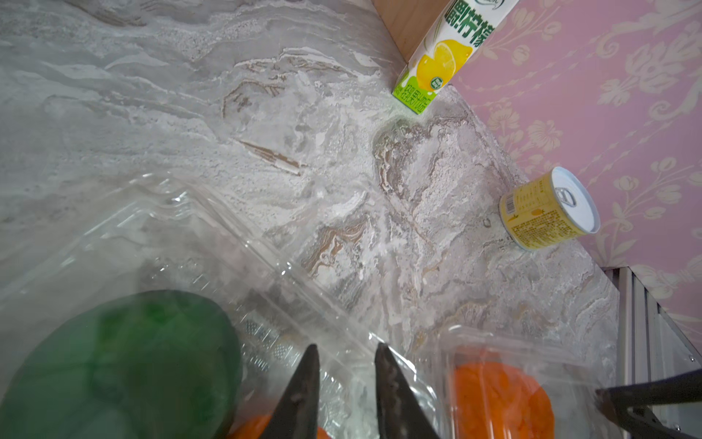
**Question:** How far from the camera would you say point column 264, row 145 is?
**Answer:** about 20.1 centimeters

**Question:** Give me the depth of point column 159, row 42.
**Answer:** about 19.4 centimeters

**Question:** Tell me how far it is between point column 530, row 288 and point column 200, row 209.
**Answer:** about 33.3 centimeters

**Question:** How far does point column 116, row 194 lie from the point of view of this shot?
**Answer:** about 14.5 centimeters

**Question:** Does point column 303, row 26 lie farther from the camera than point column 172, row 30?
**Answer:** yes

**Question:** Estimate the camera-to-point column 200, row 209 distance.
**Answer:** about 16.2 centimeters

